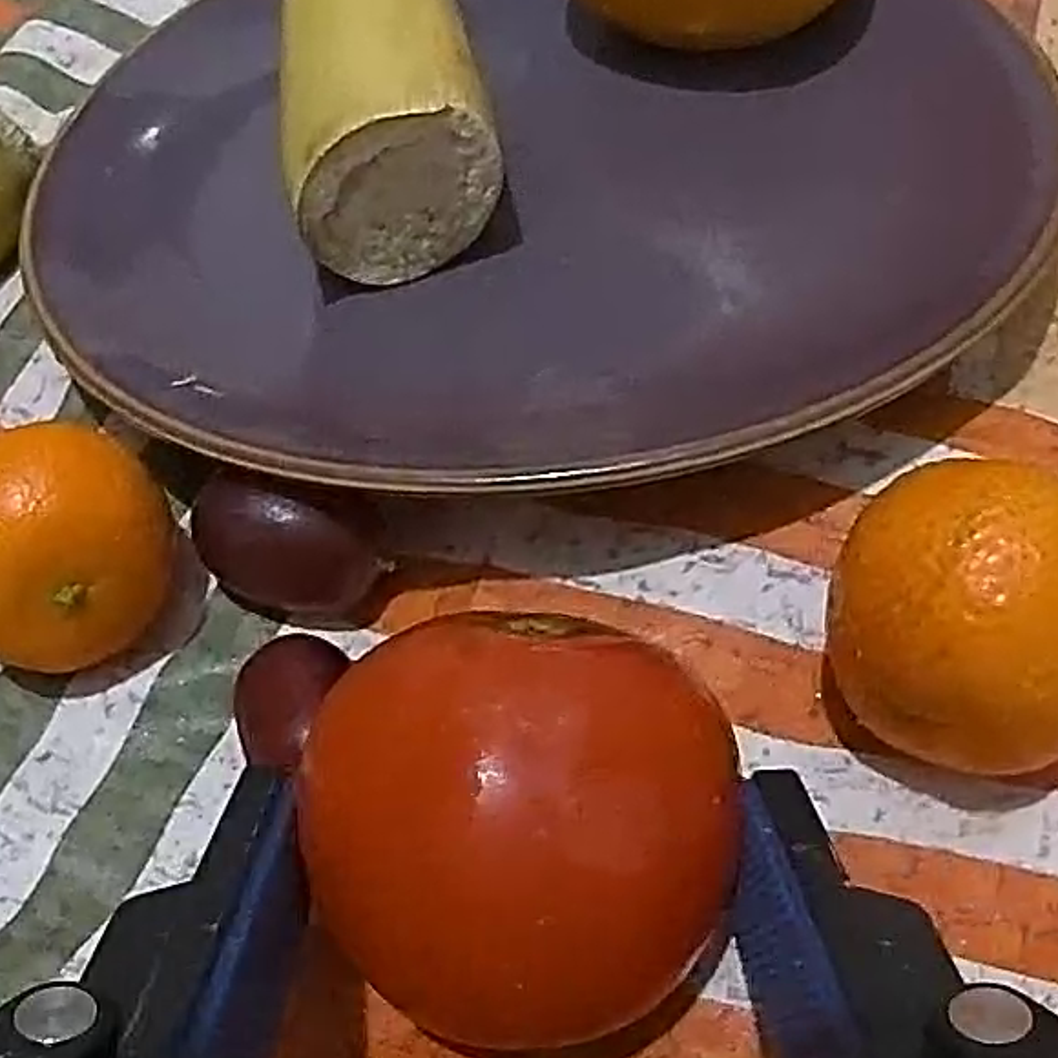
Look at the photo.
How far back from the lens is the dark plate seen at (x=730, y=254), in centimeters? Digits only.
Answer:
17.8
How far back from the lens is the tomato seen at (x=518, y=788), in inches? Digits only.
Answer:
3.8
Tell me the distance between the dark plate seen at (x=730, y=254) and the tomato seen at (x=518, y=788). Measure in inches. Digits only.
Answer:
4.4
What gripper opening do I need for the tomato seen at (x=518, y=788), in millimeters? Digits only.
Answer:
43
